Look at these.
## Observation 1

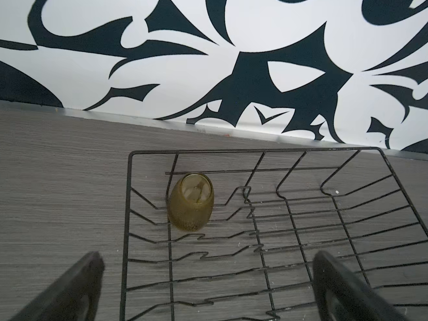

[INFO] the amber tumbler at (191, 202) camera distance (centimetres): 30.5
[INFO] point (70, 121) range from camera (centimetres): 41.6
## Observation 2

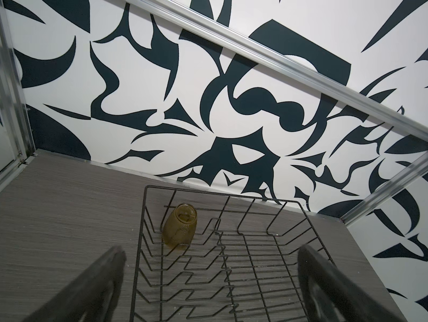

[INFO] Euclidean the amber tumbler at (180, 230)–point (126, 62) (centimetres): 36.2
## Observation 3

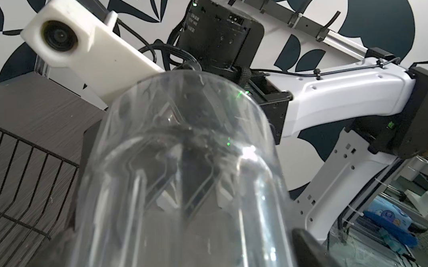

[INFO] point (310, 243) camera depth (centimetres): 8.9
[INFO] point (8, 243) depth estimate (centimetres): 39.3
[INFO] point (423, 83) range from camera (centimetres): 34.2
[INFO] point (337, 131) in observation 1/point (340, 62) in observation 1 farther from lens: point (337, 131) in observation 1
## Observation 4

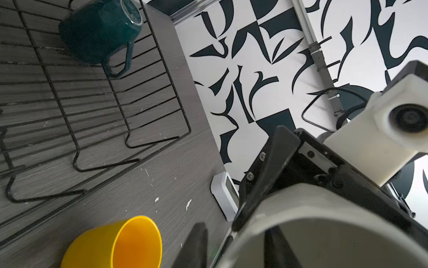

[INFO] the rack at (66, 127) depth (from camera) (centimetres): 36.5
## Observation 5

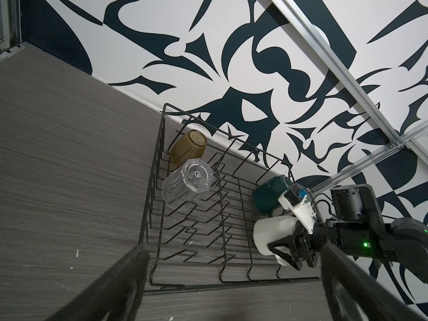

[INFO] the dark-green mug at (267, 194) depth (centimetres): 51.3
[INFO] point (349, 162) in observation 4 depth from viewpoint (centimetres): 17.1
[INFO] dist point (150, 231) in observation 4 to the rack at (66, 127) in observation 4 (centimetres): 20.0
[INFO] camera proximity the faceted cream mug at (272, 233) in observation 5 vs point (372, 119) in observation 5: faceted cream mug at (272, 233) in observation 5
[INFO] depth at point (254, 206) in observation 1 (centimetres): 43.5
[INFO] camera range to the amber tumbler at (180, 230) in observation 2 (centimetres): 38.0
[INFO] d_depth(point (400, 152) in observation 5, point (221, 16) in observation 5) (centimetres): 26.3
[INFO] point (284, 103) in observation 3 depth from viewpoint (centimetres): 28.8
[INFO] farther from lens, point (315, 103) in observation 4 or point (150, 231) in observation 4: point (315, 103) in observation 4
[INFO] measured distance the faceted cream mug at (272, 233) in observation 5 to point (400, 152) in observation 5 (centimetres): 73.3
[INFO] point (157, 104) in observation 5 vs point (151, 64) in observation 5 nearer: point (151, 64) in observation 5
